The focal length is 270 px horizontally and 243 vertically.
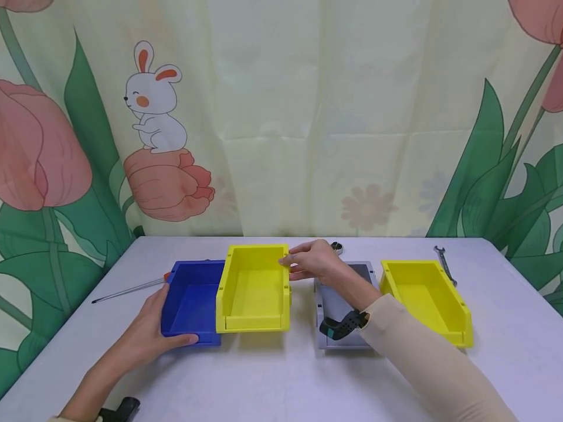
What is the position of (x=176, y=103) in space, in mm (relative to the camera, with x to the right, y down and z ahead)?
(-230, -263, 615)

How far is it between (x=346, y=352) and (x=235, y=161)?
502 millimetres

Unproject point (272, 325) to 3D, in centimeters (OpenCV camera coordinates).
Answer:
(-1.4, 21.2, 46.0)

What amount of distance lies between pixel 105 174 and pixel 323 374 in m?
0.71

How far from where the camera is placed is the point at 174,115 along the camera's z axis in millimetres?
632

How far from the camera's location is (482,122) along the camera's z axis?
580 mm

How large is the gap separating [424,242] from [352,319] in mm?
466

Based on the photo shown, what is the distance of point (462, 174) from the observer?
64.9 cm

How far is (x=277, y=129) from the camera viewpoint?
0.62 meters

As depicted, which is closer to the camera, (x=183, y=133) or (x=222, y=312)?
(x=222, y=312)

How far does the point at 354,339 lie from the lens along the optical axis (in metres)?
0.44

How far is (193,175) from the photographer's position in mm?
721

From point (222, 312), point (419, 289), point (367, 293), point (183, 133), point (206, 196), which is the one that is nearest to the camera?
point (367, 293)

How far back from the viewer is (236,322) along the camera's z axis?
0.46 metres

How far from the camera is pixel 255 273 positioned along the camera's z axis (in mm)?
601

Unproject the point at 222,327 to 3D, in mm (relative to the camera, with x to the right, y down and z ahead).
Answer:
(-99, 216, 463)

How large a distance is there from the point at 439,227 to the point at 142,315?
2.450ft

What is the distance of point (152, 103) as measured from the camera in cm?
61.1

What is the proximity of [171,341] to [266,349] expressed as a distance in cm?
16.7

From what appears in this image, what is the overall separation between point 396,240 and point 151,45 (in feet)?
2.52

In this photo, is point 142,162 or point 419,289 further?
point 142,162

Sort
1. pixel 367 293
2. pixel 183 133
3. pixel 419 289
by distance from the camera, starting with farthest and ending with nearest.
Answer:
pixel 183 133 → pixel 419 289 → pixel 367 293
